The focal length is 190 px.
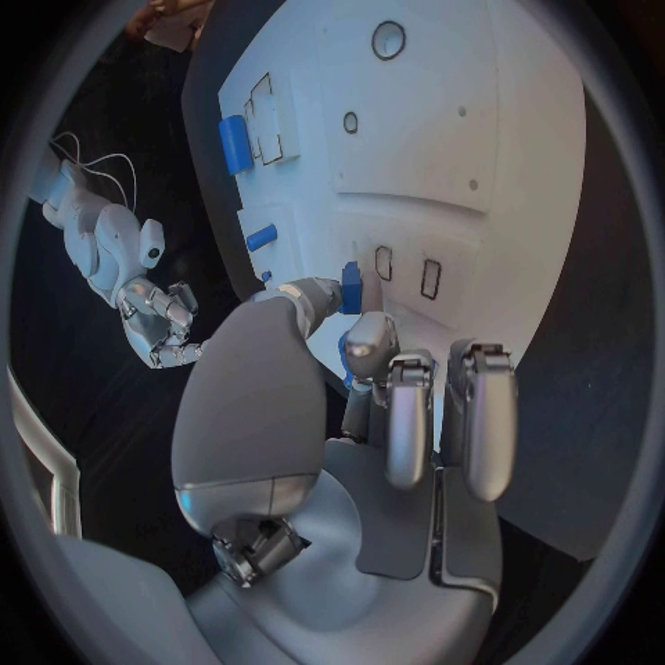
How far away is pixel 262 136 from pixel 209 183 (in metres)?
0.283

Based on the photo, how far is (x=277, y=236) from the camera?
207 millimetres

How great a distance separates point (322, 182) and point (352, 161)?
0.042 metres

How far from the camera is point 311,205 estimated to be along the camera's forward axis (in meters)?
0.165

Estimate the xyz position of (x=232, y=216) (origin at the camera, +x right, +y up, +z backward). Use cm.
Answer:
(-19.5, 17.6, -30.3)

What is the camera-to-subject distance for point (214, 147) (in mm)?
234

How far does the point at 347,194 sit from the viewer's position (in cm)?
13.3

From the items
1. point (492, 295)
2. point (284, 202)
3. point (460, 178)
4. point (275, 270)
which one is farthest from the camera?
point (275, 270)

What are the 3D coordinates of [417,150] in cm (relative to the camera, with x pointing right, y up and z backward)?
(4.5, 8.0, -8.0)

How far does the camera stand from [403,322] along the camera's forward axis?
0.522ft

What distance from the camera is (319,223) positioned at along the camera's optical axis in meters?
0.169

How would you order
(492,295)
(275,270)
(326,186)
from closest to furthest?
(492,295), (326,186), (275,270)

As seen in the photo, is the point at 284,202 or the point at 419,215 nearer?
the point at 419,215

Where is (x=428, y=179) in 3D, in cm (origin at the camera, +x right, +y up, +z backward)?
(5.2, 6.8, -8.4)

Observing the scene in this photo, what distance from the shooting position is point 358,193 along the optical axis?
0.127 m

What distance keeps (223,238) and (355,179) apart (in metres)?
0.406

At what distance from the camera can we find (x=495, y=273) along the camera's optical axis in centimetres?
8.6

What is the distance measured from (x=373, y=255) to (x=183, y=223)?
2.662 ft

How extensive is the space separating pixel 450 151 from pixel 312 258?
158 mm

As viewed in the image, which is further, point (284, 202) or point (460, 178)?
point (284, 202)

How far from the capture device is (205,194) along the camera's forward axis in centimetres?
35.2

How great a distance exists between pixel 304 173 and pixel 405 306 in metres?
0.132

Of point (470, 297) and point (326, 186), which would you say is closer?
point (470, 297)
